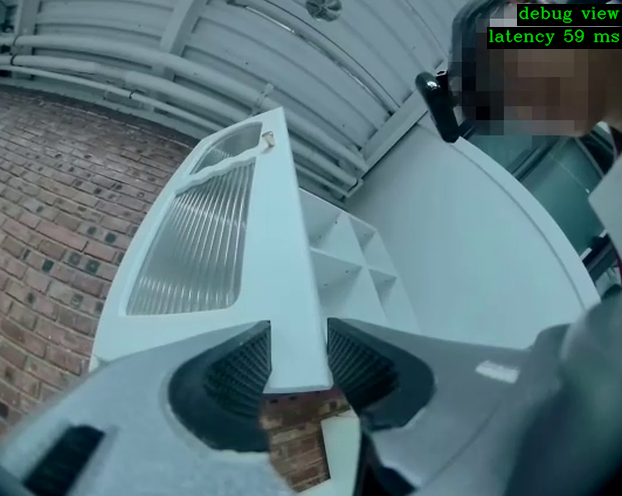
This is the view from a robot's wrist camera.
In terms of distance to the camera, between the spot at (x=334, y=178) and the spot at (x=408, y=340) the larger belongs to the spot at (x=334, y=178).
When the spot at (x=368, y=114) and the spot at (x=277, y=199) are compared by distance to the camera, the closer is the spot at (x=277, y=199).
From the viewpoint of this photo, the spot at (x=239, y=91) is 767 millimetres away.
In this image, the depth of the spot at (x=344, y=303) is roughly 706 millimetres.
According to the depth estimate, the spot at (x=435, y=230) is 1041 millimetres from the camera.
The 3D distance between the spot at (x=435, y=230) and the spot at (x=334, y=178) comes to 877 millimetres.
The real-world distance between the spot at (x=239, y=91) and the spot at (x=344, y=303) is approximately 1280 millimetres.
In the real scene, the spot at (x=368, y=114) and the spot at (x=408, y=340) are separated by 1863 millimetres, point to point.
